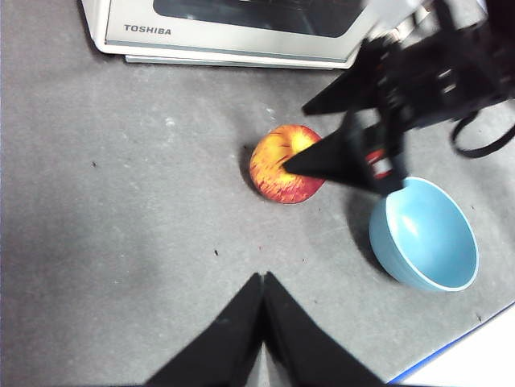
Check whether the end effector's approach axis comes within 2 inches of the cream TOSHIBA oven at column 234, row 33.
No.
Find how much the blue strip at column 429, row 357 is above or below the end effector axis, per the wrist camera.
Down: 8.4 inches.
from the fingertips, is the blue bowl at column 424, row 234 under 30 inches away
Yes.
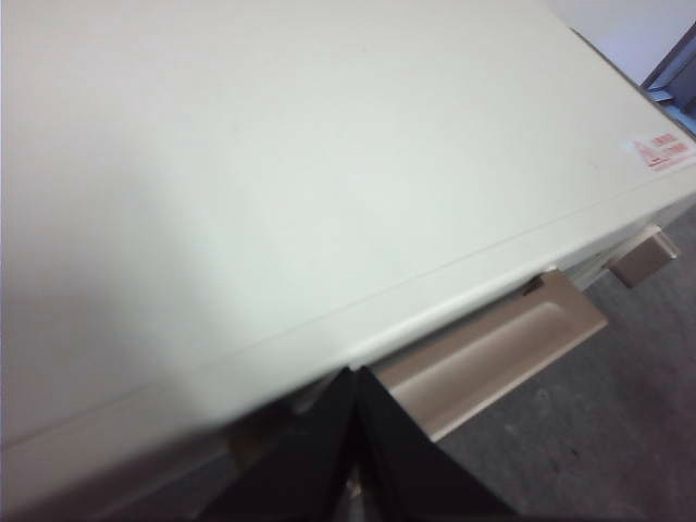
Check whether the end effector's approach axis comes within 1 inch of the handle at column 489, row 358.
No.
